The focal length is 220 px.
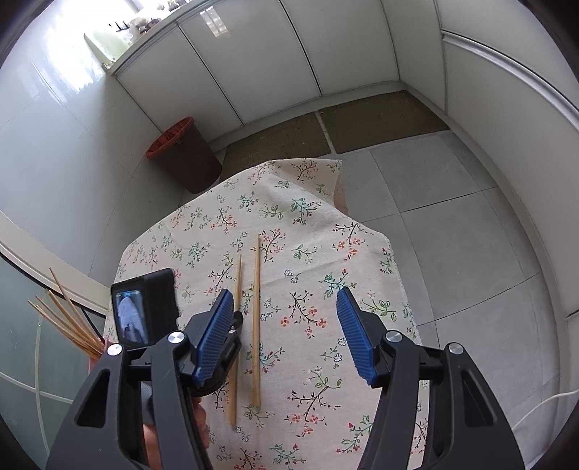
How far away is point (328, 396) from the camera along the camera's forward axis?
0.618 feet

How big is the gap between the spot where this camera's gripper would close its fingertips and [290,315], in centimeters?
13.6

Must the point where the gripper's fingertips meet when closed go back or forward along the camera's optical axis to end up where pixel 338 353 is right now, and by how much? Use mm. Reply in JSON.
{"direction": "forward", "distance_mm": 81}

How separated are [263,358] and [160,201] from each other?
901 millimetres

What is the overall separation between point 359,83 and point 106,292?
124.4 centimetres

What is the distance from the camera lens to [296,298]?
26.2cm

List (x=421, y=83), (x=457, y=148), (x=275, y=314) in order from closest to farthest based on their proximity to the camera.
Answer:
(x=275, y=314), (x=457, y=148), (x=421, y=83)

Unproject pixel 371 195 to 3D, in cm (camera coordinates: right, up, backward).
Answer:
(25.1, 13.0, -61.0)

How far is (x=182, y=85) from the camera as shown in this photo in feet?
2.449

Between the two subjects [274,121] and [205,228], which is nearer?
[205,228]

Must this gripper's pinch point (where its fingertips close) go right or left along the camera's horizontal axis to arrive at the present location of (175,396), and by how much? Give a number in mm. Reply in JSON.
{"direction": "left", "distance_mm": 33}

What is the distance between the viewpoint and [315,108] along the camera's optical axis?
3.071 feet

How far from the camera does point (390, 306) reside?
219 mm

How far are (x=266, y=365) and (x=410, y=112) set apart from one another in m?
1.006

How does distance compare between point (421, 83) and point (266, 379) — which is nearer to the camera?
point (266, 379)

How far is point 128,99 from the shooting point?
0.708 m

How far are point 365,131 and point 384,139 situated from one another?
9.7cm

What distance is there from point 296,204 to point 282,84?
0.795 metres

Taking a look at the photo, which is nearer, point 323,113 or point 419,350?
point 419,350

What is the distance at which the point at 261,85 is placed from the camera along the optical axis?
2.650 feet

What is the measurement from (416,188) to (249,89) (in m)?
0.792

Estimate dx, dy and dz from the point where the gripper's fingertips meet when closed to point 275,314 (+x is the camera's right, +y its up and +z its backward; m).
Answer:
(-0.013, -0.055, -0.133)

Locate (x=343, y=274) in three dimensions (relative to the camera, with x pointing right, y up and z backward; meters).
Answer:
(0.068, -0.041, -0.255)

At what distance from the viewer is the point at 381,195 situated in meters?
0.596

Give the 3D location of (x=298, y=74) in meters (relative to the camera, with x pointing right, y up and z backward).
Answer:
(0.058, 0.714, -0.769)

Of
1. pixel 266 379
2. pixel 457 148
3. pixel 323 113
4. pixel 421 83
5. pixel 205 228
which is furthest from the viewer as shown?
pixel 323 113

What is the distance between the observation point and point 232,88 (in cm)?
80.3
